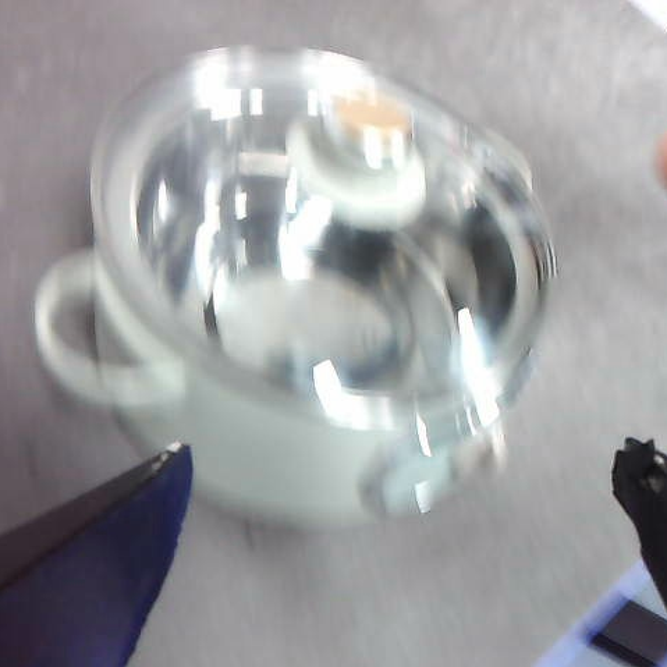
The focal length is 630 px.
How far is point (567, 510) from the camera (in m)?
0.433
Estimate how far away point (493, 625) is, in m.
0.374
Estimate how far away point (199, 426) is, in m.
0.279
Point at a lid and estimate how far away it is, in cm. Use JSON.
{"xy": [391, 284], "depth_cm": 45.7}
